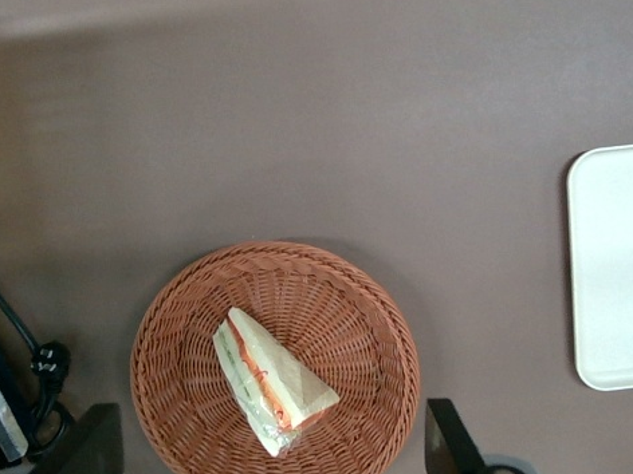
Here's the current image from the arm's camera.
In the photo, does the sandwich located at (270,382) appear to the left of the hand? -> Yes.
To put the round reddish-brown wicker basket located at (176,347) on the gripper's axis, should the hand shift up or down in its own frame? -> Move down.
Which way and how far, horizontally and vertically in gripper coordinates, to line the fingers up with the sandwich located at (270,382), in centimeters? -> It's 5.2 cm left and 13.6 cm down in the gripper's frame.
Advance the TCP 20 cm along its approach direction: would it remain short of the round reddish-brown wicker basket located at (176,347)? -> Yes.
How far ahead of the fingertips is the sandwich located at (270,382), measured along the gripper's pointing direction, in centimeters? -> Roughly 29.7 cm.
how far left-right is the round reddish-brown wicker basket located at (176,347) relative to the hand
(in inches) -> 6.4 in left or so.
